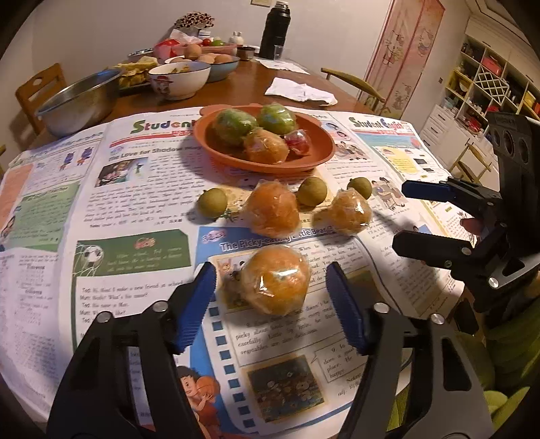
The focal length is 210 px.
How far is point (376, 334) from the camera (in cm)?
6.1
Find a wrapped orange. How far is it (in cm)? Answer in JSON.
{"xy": [277, 280], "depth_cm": 10.1}
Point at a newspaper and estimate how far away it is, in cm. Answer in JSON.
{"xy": [142, 209], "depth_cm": 15.1}
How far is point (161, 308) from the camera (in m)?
0.070
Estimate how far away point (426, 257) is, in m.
0.095
